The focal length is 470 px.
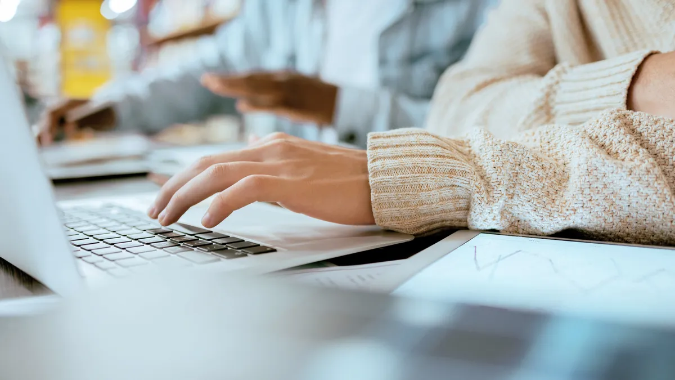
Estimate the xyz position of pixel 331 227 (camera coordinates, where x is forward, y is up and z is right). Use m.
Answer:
(0.42, -0.03, -0.01)

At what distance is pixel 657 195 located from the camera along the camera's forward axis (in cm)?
34

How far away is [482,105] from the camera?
2.23 ft

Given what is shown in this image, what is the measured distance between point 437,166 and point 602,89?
0.76 ft

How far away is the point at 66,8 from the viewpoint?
281cm

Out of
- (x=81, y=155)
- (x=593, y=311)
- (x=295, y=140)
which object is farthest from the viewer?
(x=81, y=155)

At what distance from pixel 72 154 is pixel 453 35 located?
90cm

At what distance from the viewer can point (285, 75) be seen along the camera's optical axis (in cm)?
127

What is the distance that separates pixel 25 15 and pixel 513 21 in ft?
9.93

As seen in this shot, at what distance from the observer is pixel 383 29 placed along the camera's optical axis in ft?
4.21

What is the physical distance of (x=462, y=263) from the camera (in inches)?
11.4

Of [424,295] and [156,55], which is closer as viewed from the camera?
[424,295]

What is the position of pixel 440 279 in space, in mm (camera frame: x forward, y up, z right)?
(256, -48, 56)

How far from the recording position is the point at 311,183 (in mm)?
387

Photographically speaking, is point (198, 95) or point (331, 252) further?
point (198, 95)

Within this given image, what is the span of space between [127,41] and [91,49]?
25cm

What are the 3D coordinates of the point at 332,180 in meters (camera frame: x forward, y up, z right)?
(0.40, 0.01, 0.00)

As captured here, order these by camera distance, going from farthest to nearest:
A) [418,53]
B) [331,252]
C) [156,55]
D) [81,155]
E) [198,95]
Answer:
[156,55], [198,95], [418,53], [81,155], [331,252]

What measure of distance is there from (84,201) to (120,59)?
249 centimetres

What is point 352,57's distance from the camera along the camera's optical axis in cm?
141

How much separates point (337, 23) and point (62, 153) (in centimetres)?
85

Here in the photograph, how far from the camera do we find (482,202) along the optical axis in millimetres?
365

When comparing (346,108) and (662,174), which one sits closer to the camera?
(662,174)
